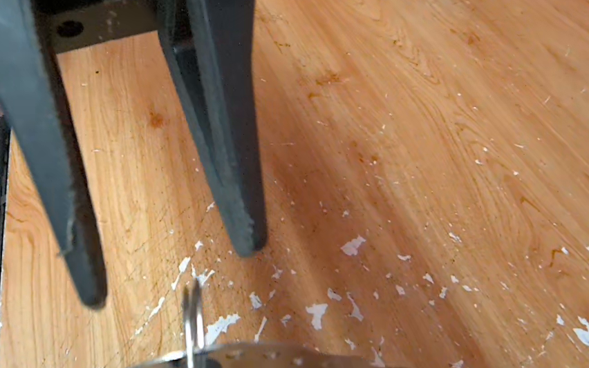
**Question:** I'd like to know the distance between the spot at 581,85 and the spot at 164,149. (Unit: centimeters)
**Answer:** approx 41.2 centimeters

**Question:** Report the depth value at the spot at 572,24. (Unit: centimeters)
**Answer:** Close to 59.1 centimeters.

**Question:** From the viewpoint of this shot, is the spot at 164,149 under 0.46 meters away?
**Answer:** yep

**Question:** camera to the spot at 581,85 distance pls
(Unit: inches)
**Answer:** Roughly 20.3 inches from the viewpoint.

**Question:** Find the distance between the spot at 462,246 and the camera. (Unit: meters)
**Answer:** Somewhere near 0.361 meters.

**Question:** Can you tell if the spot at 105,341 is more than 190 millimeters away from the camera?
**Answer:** yep

